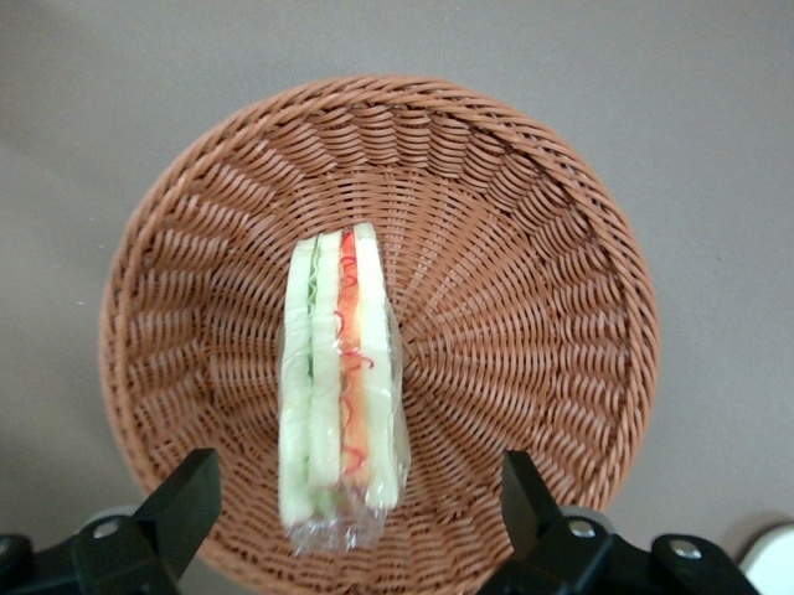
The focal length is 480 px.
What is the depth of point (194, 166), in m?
0.24
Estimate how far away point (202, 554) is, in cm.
26.3
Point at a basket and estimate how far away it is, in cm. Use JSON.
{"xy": [521, 296], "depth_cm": 29.0}
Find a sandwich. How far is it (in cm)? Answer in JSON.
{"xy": [338, 386], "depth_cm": 20.4}
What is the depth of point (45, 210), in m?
0.29
